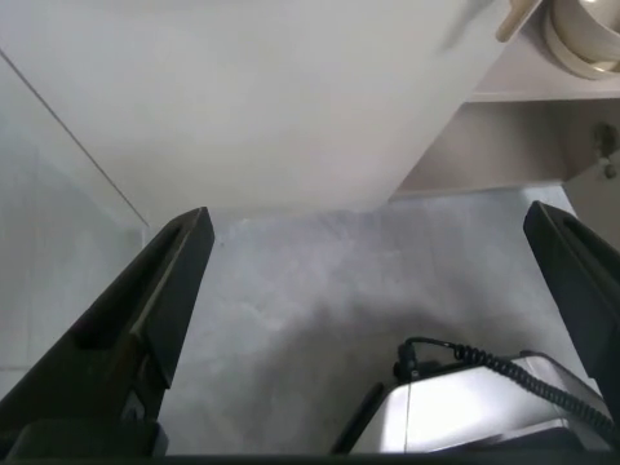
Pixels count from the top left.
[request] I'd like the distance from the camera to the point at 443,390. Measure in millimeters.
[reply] Roughly 531mm.
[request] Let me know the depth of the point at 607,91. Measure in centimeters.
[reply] The point at 607,91 sits about 50.7cm away.
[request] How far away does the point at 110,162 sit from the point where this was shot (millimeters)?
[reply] Looks like 442mm.
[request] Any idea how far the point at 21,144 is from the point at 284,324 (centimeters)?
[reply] Approximately 49.9cm.
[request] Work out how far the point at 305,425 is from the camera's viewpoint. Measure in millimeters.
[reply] The point at 305,425 sits about 725mm away.
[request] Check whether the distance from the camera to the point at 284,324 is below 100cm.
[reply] yes
